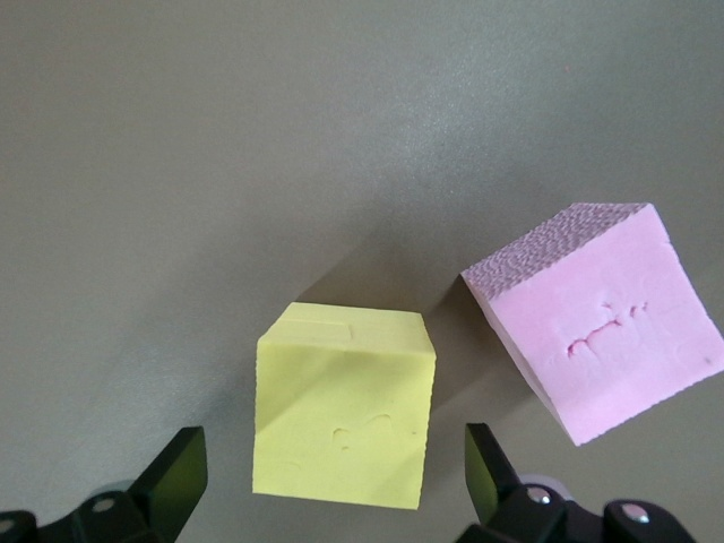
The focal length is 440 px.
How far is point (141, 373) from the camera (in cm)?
21.9
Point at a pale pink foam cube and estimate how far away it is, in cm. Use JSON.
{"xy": [589, 300], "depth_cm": 14.3}
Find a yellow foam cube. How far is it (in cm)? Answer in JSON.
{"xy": [345, 373], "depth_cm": 15.1}
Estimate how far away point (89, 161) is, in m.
0.203
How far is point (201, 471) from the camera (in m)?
0.145
